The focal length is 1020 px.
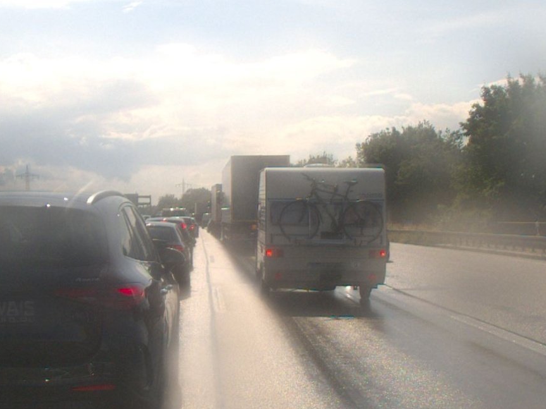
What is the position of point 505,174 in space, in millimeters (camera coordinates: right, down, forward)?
(13317, -1624, 60872)

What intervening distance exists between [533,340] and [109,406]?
896 cm

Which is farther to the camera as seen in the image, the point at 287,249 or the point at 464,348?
the point at 287,249

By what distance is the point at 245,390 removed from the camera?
356 inches

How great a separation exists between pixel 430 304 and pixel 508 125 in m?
40.9

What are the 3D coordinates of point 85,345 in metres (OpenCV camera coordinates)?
(-0.98, 0.71, 5.30)

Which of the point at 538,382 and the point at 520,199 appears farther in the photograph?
the point at 520,199

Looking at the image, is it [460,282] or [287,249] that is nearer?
[287,249]

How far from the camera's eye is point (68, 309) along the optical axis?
5.33 m

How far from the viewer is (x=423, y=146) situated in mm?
81783

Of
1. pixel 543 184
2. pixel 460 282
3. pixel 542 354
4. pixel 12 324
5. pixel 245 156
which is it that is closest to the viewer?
pixel 12 324

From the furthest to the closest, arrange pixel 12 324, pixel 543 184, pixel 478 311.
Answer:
pixel 543 184 → pixel 478 311 → pixel 12 324

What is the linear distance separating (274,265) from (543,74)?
4312 centimetres

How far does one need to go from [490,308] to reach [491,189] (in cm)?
4600

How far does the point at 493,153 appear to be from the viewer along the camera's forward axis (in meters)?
57.0

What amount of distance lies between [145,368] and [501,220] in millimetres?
46574

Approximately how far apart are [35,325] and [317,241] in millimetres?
12478

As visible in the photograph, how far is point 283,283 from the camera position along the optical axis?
18.4m

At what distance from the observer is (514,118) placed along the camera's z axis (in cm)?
5845

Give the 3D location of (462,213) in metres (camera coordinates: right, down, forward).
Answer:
(11.79, 0.56, 66.02)

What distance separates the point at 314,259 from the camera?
712 inches

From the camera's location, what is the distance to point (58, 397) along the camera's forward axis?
5275 millimetres

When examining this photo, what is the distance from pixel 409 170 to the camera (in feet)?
264
